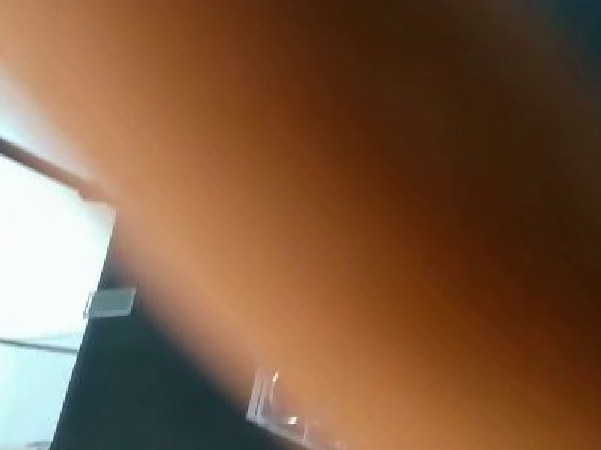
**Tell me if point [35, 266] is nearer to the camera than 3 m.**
yes

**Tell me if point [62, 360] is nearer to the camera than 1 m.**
no

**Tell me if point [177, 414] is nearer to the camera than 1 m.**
yes

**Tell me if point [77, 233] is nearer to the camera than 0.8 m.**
no

